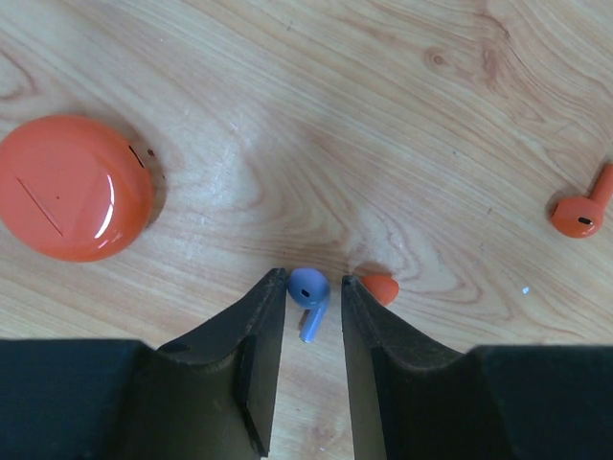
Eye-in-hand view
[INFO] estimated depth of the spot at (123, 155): 120 mm
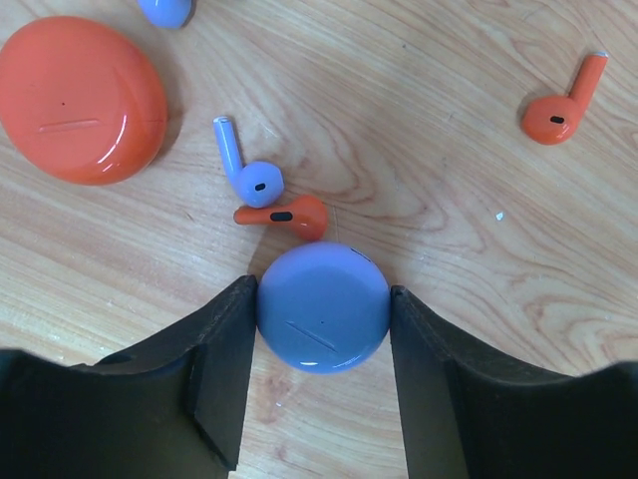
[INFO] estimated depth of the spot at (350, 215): 144 mm
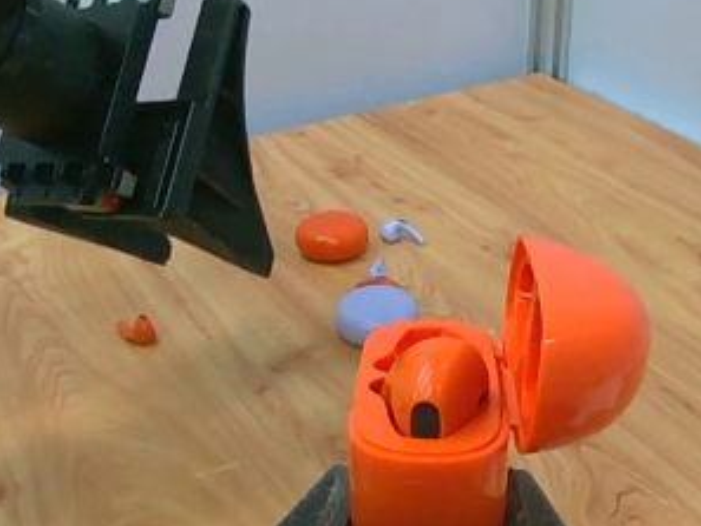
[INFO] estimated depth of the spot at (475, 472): 106 mm
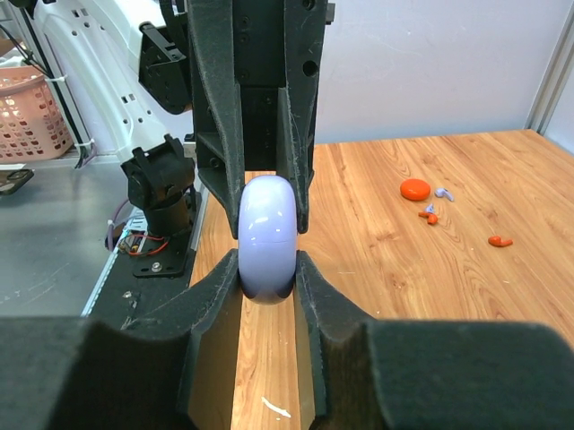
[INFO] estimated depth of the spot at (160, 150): 452 mm
